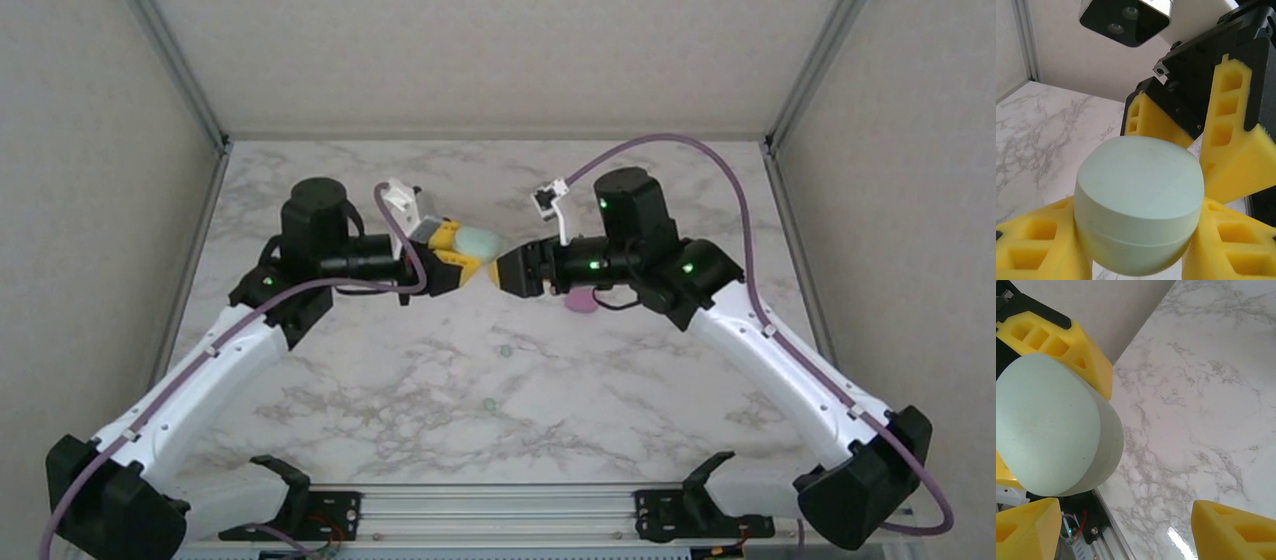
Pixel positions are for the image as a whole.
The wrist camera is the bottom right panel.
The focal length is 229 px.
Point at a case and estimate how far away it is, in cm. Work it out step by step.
Location: (1049, 426)
Edge pixels: (1011, 472), (1090, 386)
Size in the image = √((1090 - 1011)² + (472 - 386)²) = 117 px
True size ≈ 3.9 cm
Distance = focal length × true size / size in the image = 229 × 3.9 / 117 = 7.6 cm
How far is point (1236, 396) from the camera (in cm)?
39.7
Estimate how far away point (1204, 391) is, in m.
0.443
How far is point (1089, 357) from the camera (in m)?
0.096
